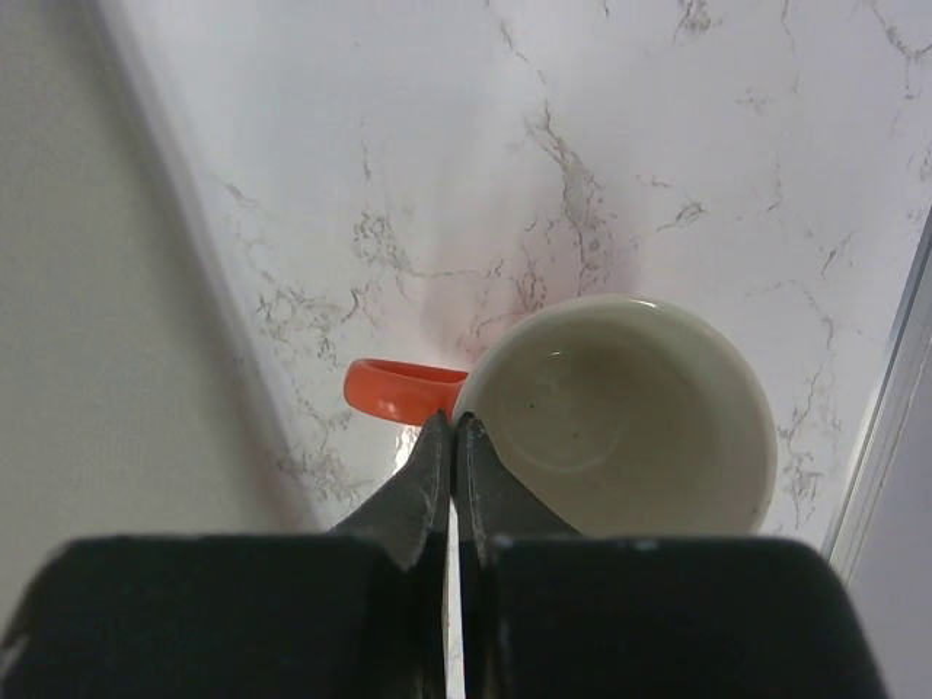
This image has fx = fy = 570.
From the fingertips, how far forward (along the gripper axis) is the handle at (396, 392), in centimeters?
About 2.4 cm.
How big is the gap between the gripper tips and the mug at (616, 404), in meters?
About 0.072 m.
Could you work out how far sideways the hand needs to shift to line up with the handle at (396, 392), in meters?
Left 0.018 m.
